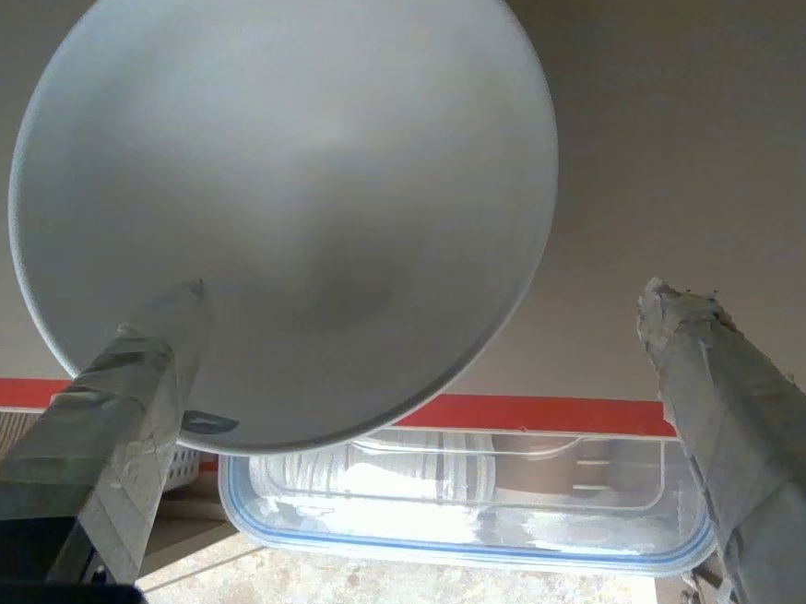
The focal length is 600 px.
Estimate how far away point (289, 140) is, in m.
0.171
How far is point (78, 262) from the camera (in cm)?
13.8
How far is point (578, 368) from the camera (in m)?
0.169
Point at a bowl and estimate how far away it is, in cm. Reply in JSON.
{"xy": [283, 219], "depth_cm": 17.2}
